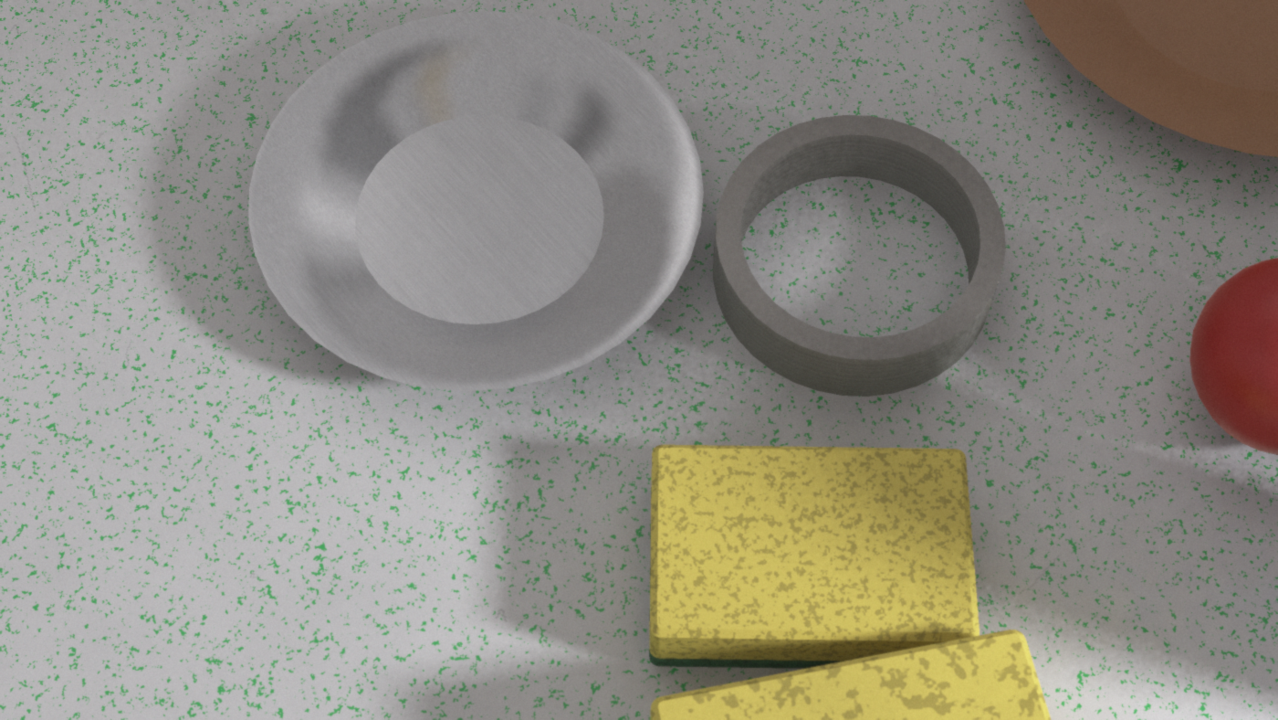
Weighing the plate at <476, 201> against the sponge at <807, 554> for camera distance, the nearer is the sponge.
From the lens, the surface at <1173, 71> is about 65 centimeters away.
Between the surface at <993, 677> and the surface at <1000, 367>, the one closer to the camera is the surface at <993, 677>.
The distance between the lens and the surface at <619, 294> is 60 centimeters.
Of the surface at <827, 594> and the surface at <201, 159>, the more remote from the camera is the surface at <201, 159>.
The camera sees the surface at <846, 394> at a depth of 60 centimeters.
